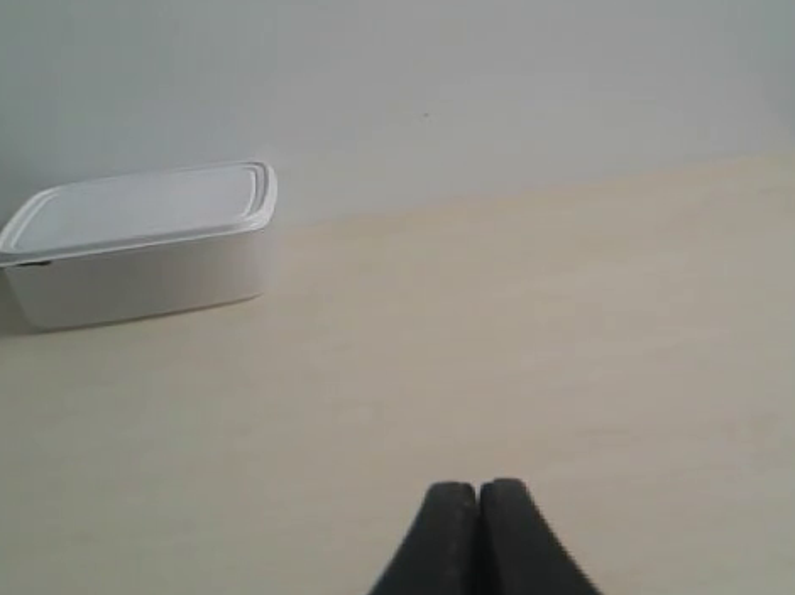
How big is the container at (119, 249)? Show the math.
True span ≈ 17.3 cm
Edge pixels: (1, 266), (267, 225)
Span in the image = √((267 - 1)² + (266 - 225)²) = 269 px
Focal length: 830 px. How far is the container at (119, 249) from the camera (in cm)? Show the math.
Distance = focal length · true span / span in the image = 830 · 17.3 / 269 = 53.4 cm
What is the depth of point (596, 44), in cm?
66.3
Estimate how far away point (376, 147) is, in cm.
68.0
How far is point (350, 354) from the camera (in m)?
0.518
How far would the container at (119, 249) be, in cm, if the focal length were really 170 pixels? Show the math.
Distance = focal length · true span / span in the image = 170 · 17.3 / 269 = 10.9 cm
